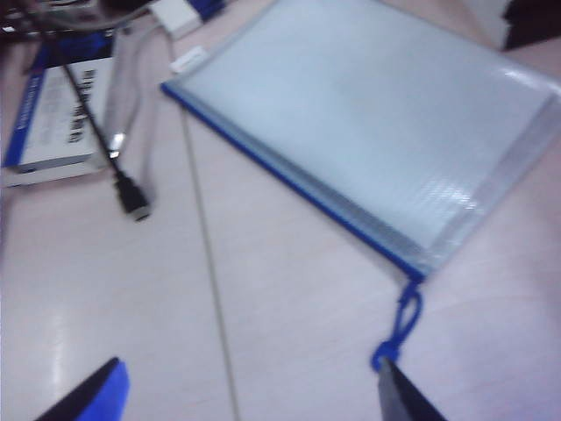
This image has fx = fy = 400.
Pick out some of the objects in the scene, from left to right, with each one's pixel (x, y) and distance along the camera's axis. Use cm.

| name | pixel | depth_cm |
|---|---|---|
| white cable | [119, 137] | 39.4 |
| black USB cable | [132, 200] | 34.7 |
| white power adapter | [179, 17] | 45.9 |

